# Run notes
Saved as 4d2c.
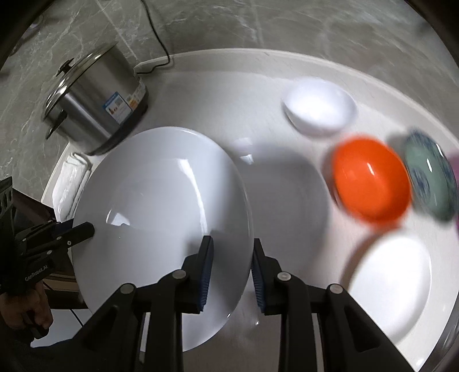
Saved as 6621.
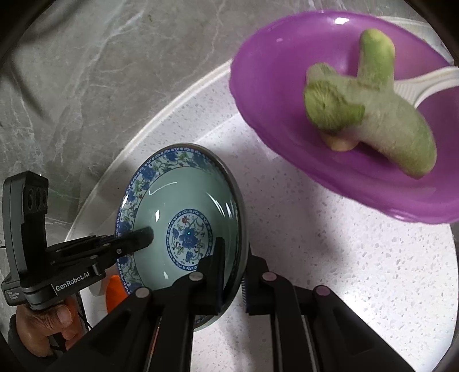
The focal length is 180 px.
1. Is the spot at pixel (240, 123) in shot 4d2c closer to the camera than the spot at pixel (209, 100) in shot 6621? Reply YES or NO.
NO
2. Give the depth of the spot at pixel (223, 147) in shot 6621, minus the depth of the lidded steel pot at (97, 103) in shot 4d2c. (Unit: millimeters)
-33
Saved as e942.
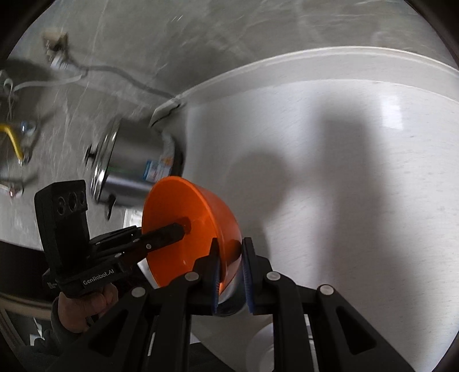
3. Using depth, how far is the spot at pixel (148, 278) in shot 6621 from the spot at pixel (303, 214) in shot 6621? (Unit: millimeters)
156
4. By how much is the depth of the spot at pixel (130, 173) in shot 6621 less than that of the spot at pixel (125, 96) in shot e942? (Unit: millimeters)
198
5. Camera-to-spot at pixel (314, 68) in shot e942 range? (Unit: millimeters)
209
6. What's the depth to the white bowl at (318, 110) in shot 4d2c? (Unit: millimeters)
235
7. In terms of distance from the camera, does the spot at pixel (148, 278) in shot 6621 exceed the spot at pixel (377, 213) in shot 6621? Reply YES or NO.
YES
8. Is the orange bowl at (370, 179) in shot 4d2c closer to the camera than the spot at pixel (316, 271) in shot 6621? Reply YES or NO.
NO
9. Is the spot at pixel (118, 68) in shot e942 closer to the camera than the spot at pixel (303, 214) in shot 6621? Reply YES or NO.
NO
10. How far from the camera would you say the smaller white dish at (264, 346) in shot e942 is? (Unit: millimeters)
202
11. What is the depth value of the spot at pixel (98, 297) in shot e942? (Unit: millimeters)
129
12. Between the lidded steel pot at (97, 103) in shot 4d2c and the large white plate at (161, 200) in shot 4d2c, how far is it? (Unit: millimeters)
273
